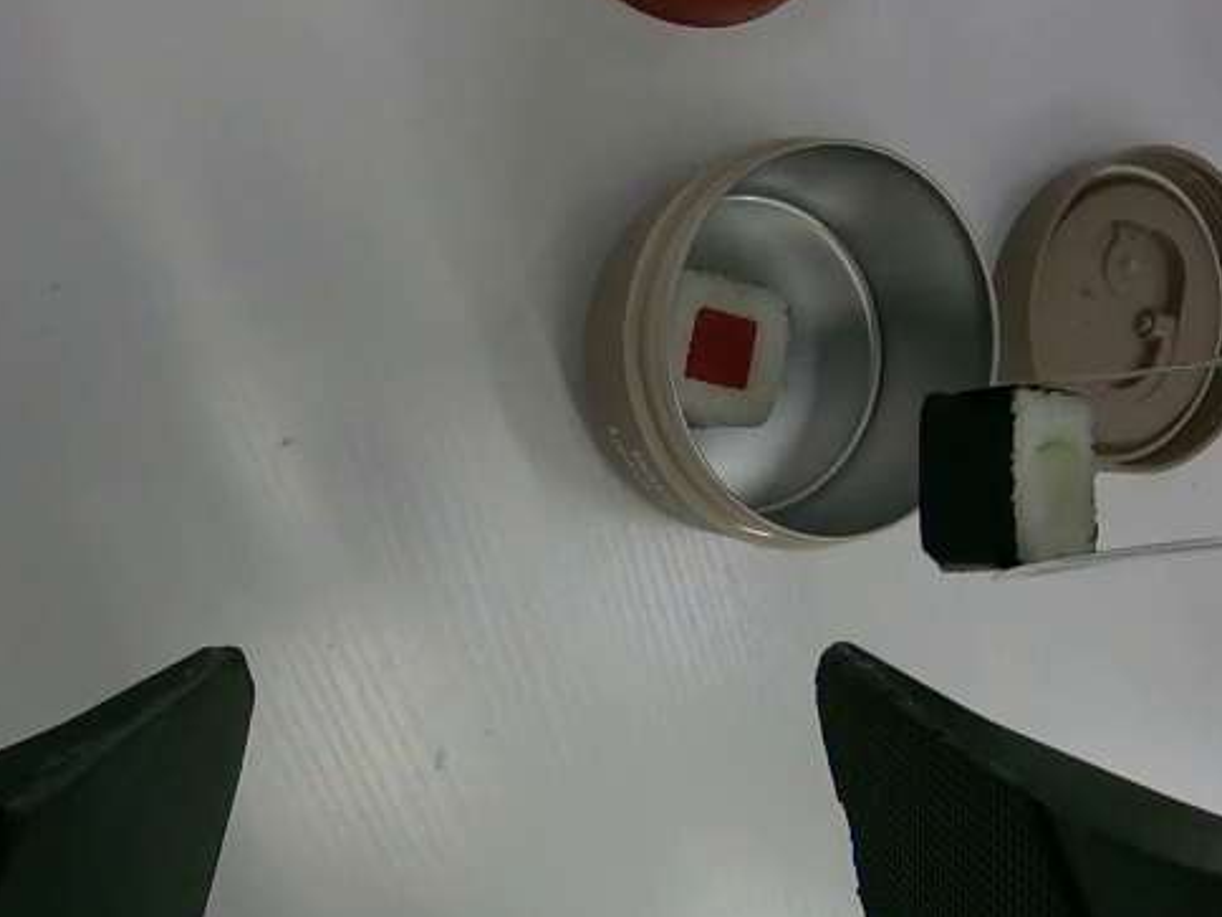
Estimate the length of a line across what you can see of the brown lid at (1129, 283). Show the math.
Physical size ≈ 11.4 cm
Edge pixels: (1129, 152), (1129, 468)
Apparent size = 468 − 152 = 316 px
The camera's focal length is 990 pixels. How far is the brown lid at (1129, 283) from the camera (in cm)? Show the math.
Depth = focal length × physical size / apparent size = 990 × 11.4 / 316 = 35.7 cm
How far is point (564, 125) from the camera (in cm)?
29.0
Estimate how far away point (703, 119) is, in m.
0.304
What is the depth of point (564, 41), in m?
0.287
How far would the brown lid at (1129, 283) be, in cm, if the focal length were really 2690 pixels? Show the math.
Depth = focal length × physical size / apparent size = 2690 × 11.4 / 316 = 97.0 cm
